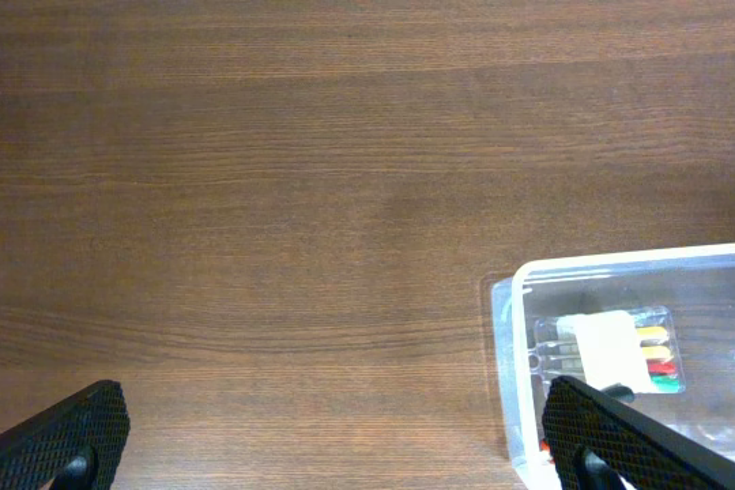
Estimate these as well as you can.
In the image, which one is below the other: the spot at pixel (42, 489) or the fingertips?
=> The spot at pixel (42, 489).
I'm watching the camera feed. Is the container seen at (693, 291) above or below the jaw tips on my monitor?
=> Above.
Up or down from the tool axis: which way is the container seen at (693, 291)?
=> Down.
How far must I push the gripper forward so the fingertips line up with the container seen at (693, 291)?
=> 26.2 cm.
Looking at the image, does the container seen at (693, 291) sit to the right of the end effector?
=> Yes.
